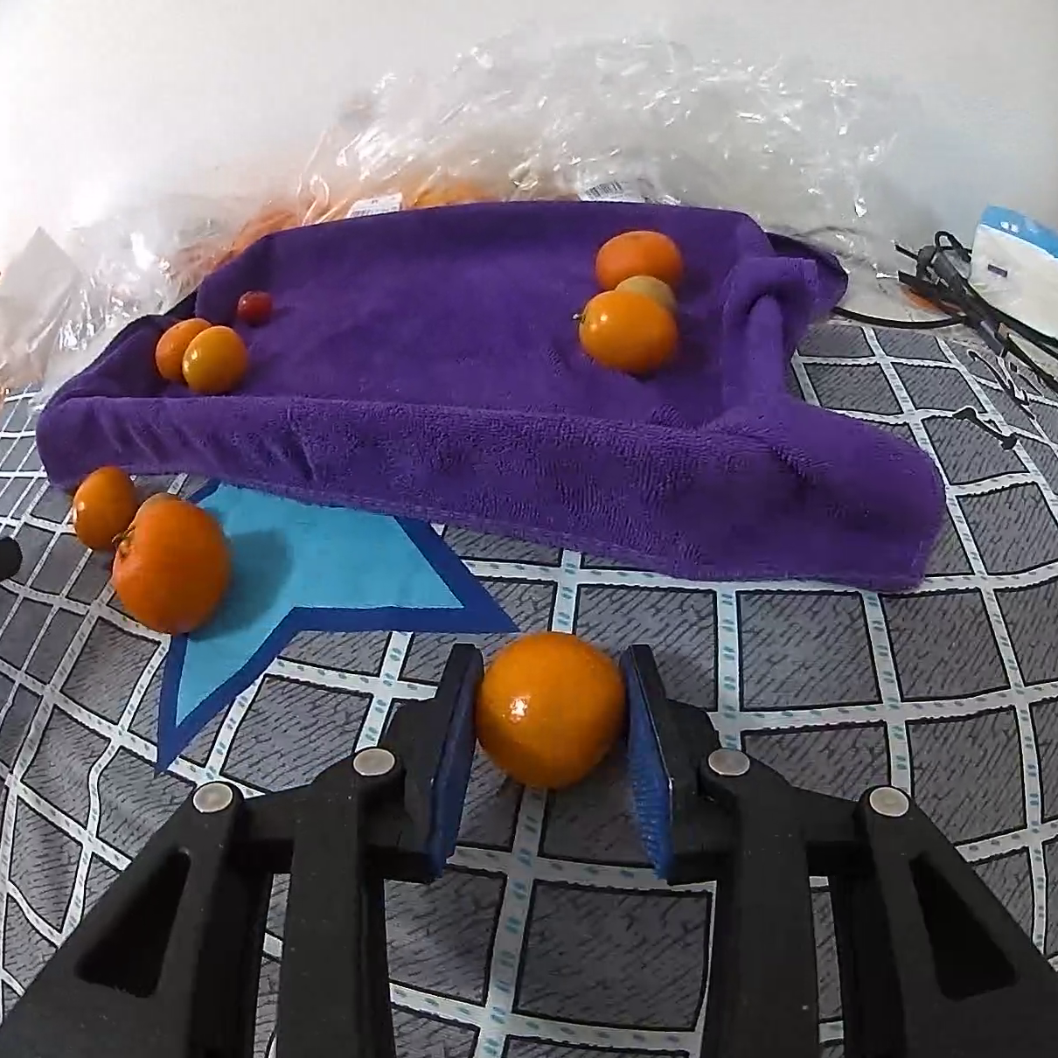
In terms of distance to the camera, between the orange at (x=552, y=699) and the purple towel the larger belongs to the purple towel.
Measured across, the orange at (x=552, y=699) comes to 3 cm.
